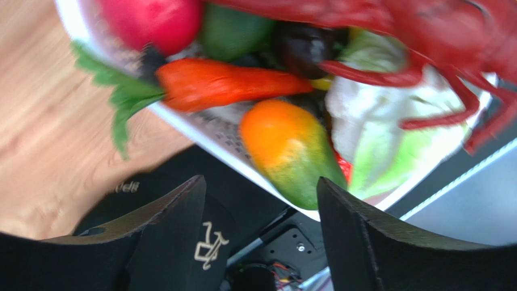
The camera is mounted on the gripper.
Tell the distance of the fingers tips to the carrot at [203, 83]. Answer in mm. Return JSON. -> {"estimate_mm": 85}
